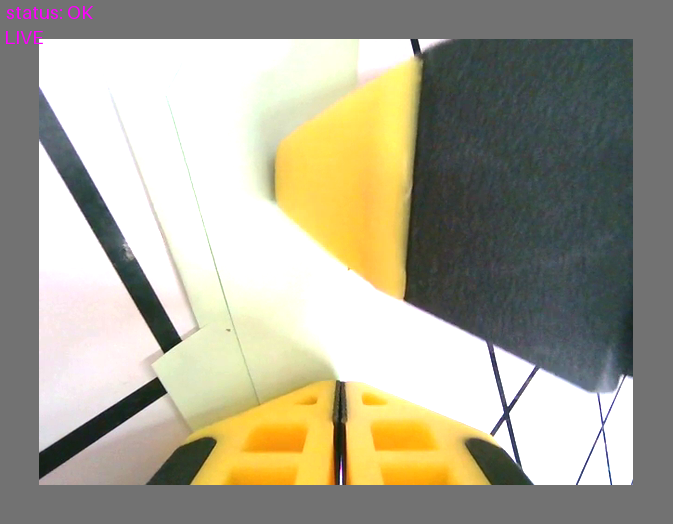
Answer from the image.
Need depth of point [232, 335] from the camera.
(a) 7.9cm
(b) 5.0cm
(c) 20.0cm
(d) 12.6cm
(a) 7.9cm
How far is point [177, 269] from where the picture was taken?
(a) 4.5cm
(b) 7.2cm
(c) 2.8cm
(b) 7.2cm
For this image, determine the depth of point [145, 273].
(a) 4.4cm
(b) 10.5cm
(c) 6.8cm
(c) 6.8cm
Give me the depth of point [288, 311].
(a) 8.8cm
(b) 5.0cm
(a) 8.8cm
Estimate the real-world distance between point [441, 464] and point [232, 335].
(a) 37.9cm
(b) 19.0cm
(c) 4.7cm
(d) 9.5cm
(c) 4.7cm
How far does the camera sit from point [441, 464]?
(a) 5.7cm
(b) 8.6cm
(a) 5.7cm
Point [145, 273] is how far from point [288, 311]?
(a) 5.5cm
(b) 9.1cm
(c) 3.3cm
(c) 3.3cm
